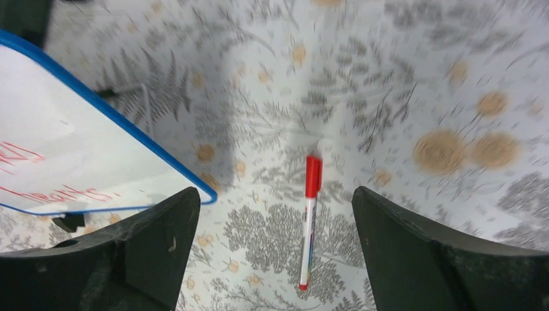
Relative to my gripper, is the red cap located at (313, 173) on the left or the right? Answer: right
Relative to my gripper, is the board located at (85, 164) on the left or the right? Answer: left
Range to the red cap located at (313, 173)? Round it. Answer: 0.27 m
